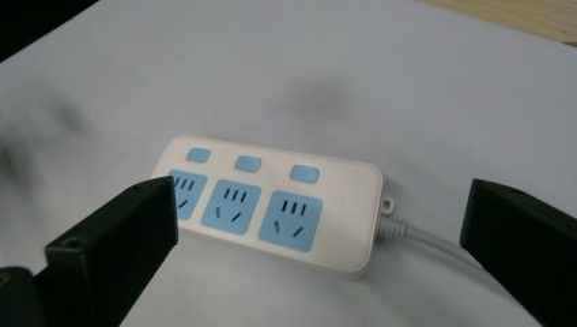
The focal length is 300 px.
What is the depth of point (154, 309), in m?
0.201
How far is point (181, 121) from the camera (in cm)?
28.2
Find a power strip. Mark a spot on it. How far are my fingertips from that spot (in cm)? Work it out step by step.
Where the fingertips would meet: at (311, 186), depth: about 11.2 cm
Power strip: at (287, 203), depth: about 18.3 cm
Forward = object depth - fingertip depth = 18.3 - 11.2 = 7.1 cm
Right of the fingertips: about -0.9 cm
Down from the fingertips: about 1.6 cm
Distance = sqrt(forward^2 + right^2 + down^2) = sqrt(7.1^2 + (-0.9)^2 + 1.6^2) = 7.3 cm
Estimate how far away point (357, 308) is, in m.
0.174
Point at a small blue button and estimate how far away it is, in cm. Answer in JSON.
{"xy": [305, 173], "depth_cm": 19.1}
